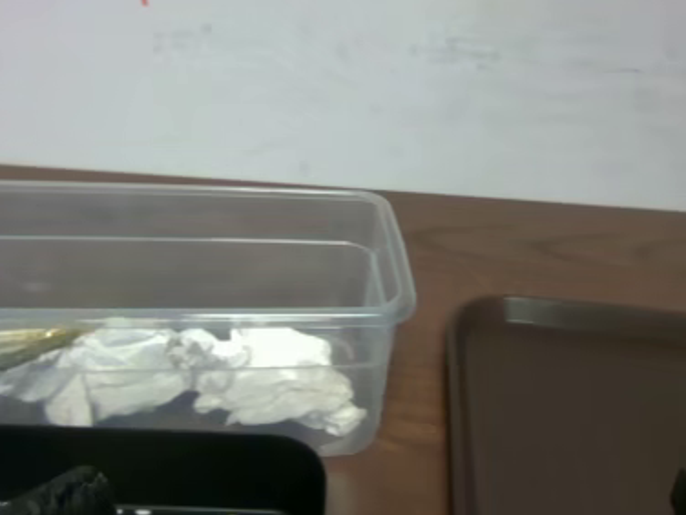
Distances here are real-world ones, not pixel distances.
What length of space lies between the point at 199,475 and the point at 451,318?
0.204 m

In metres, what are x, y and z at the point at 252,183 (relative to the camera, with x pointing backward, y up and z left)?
(-0.623, 0.075, 0.091)

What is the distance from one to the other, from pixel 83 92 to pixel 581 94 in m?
0.477

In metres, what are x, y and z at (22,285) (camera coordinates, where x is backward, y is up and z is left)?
(-0.382, -0.018, 0.198)

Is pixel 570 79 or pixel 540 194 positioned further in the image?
pixel 540 194

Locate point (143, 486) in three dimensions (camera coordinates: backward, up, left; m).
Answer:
(-0.276, -0.106, 0.092)

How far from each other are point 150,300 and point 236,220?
0.260ft

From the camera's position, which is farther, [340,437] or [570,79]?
[570,79]

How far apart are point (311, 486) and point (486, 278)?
26.6cm

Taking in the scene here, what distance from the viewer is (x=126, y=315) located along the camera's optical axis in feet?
0.881

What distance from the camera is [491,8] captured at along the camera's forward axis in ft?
1.746

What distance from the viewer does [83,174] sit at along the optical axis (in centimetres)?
62.2

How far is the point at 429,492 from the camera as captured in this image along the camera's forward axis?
0.960ft

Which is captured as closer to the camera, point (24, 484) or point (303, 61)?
point (24, 484)

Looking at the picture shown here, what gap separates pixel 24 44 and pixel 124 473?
18.01 inches

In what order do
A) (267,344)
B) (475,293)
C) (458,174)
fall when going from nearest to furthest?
(267,344) → (475,293) → (458,174)

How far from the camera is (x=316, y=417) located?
297 millimetres

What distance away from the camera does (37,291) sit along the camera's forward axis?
38.4 cm

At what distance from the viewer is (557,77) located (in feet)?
1.827

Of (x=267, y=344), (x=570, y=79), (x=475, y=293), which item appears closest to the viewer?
(x=267, y=344)

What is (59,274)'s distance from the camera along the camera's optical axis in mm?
378

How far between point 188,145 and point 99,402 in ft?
1.199

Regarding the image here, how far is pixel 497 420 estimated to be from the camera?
1.100ft
